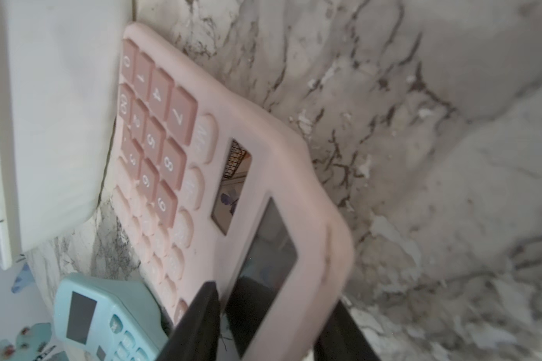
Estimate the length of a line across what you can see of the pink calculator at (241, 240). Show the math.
True size: about 13.7 cm
Opposite edges: (133, 23), (301, 359)
Apparent size = sqrt((301 - 133)^2 + (359 - 23)^2) = 376 px
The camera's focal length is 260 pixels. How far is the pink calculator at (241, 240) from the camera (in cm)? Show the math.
Depth = focal length * true size / apparent size = 260 * 13.7 / 376 = 9.5 cm
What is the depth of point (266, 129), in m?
0.074
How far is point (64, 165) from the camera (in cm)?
15.7
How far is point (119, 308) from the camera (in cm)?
17.9
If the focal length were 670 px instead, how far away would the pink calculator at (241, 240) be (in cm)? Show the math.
Depth = focal length * true size / apparent size = 670 * 13.7 / 376 = 24.4 cm
